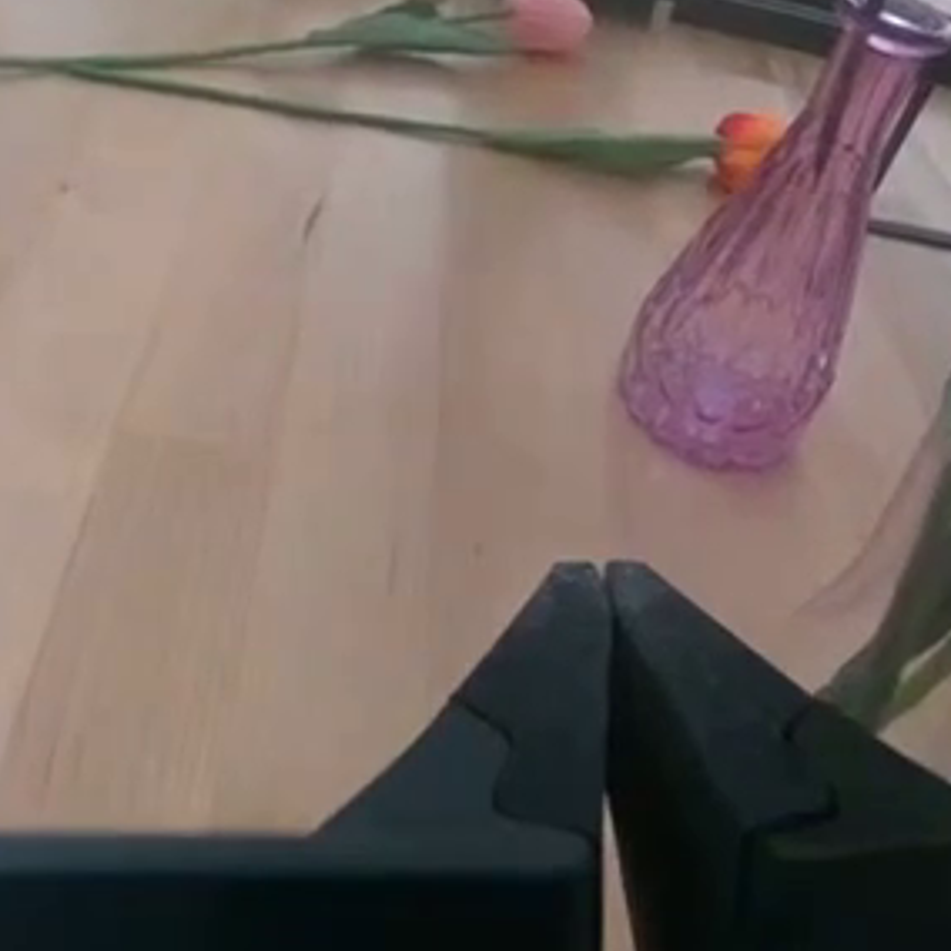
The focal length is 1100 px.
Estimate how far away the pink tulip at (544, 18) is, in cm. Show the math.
Actual size ≈ 4.2 cm
Edge pixels: (507, 18), (591, 18)
Apparent size = 591 - 507 = 84 px
Depth = focal length × actual size / apparent size = 1100 × 4.2 / 84 = 55.0 cm
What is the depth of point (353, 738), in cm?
25.8
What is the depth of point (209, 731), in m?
0.250
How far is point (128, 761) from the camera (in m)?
0.241
